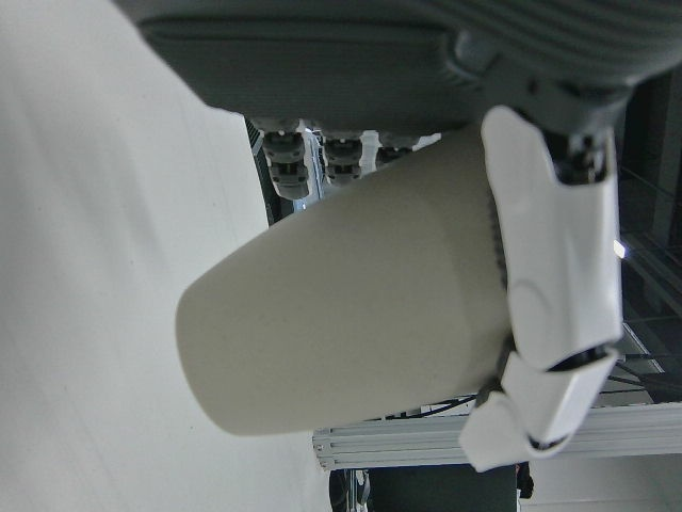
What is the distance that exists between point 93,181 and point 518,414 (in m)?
0.252

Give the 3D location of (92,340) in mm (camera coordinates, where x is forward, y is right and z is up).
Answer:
(255, -130, -45)

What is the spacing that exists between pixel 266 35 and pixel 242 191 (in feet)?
1.459

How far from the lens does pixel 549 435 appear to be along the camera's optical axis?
9.3 cm

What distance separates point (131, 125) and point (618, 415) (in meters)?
0.659

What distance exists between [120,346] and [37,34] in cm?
16.5

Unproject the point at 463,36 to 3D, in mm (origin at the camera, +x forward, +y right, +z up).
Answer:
(71, 17, 31)

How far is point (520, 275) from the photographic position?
0.085 m

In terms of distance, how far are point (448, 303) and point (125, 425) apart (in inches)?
9.45

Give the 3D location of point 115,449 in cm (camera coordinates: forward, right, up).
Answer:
(26.5, -12.2, -10.5)

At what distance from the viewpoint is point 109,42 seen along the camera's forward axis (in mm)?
297

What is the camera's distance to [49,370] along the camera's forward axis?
0.224 m

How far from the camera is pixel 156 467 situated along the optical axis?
301mm

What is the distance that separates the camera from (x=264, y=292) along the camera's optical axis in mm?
121

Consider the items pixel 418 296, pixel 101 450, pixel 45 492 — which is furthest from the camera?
pixel 101 450

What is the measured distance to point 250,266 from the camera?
12.6cm

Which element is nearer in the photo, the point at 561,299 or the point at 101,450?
the point at 561,299

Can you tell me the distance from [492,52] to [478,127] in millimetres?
34

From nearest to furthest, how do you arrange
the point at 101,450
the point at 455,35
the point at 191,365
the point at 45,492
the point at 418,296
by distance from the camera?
the point at 455,35 → the point at 418,296 → the point at 191,365 → the point at 45,492 → the point at 101,450

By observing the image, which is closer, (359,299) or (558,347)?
(558,347)

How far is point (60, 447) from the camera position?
225 millimetres

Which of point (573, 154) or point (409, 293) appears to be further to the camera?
point (409, 293)

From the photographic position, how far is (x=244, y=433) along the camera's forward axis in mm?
141
